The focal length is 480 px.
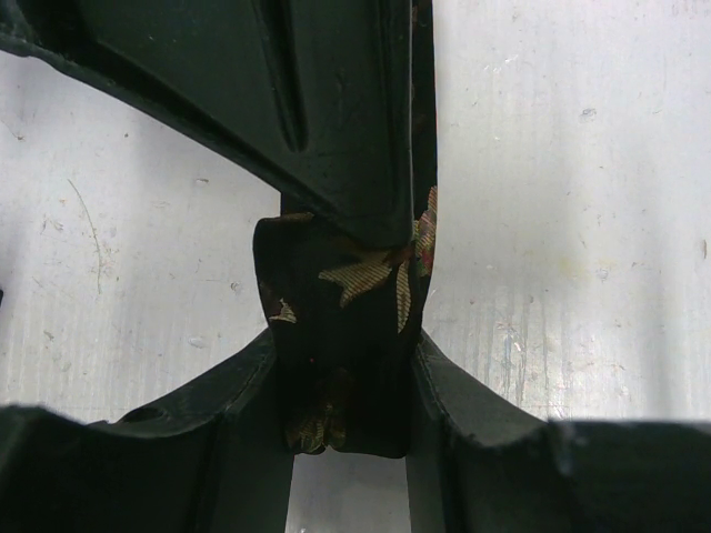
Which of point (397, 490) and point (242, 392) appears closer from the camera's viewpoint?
point (242, 392)

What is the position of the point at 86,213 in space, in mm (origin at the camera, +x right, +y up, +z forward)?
(-92, 18, 166)

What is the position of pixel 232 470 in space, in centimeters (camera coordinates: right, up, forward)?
(-1.9, -3.2, 7.6)

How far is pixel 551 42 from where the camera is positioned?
0.536 ft

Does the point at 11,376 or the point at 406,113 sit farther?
the point at 11,376

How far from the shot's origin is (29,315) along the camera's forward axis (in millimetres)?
162

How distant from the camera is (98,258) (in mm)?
163

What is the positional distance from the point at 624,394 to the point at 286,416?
0.343ft

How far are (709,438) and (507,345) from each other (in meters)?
0.121

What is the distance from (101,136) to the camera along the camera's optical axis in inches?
6.68

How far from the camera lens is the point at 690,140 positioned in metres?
0.155

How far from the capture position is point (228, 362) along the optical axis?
4.05 inches

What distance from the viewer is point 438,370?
3.82 inches

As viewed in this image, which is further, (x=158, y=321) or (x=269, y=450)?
(x=158, y=321)

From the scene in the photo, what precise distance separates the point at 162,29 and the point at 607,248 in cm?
13.8

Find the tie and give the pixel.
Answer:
[344, 289]

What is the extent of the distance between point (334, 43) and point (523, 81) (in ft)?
0.345

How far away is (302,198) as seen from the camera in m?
0.101
